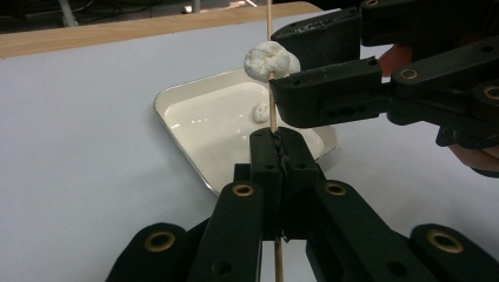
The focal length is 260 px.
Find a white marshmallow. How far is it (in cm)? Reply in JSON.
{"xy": [270, 60], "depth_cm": 11.3}
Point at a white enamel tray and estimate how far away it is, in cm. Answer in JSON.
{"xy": [208, 143], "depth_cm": 25.0}
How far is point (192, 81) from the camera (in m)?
0.281
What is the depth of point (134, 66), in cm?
31.5
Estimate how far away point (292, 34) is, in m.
0.115
